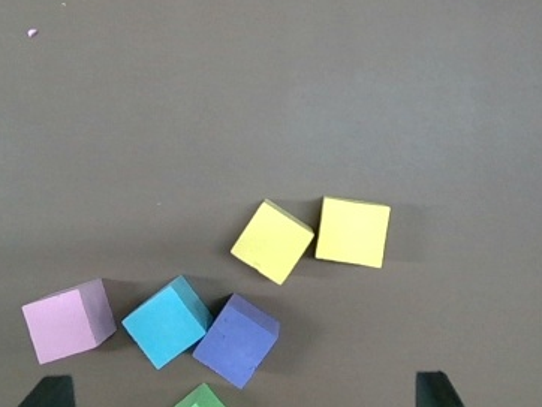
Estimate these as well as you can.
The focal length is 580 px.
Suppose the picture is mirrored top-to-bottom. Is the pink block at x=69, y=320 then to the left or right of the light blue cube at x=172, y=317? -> Left.
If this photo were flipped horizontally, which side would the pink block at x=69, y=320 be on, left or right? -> Right.
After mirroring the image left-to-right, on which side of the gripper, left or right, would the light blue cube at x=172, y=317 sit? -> Right.
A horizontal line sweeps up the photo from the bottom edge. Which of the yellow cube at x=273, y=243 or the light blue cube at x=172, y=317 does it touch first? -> The light blue cube.
